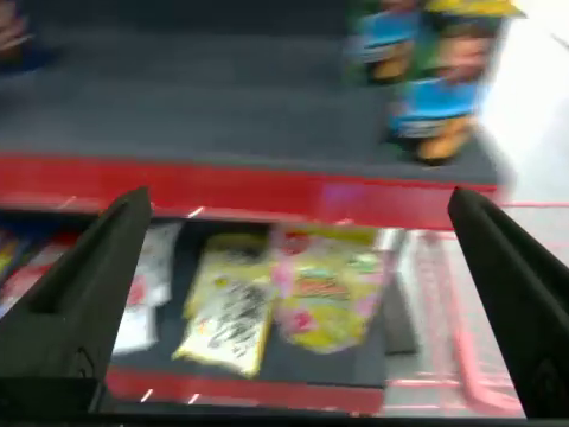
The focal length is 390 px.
Of the spot at pixel x=509, y=84 and the spot at pixel x=266, y=233, the more remote from the camera is the spot at pixel x=509, y=84.
The distance between the camera and the spot at pixel x=449, y=180 comes out to 0.307 meters.
For the spot at pixel x=394, y=337 versus the spot at pixel x=27, y=112, the deeper object is the spot at pixel x=394, y=337.
The estimated distance from the spot at pixel x=449, y=180 to the spot at pixel x=266, y=233 is 0.506 meters.
Measured from the camera, the spot at pixel x=304, y=311 is 0.596 meters away.
From where the picture was taken, the spot at pixel x=366, y=166 is about 0.307 meters away.
distance from the spot at pixel x=366, y=166 to the spot at pixel x=394, y=337 is roughly 0.961 meters
